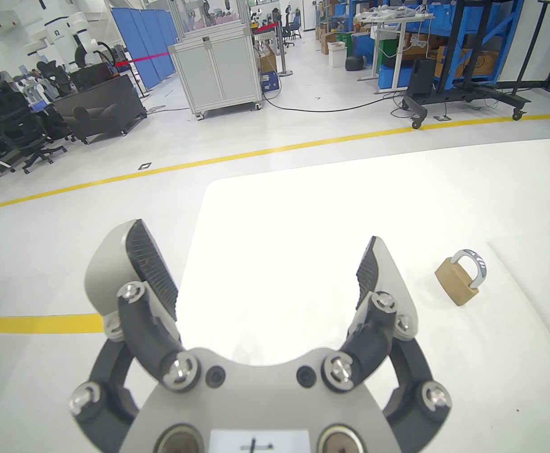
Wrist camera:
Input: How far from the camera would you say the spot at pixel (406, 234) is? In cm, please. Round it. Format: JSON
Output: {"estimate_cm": 31}
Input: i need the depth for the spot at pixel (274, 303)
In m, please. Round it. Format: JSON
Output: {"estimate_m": 0.27}
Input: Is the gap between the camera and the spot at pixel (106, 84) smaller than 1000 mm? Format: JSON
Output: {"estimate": false}
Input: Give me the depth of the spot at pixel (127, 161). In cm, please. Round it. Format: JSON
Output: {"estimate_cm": 228}
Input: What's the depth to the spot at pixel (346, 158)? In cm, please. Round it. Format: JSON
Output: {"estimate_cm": 173}
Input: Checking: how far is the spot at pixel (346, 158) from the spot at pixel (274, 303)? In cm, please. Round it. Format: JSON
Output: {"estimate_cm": 170}
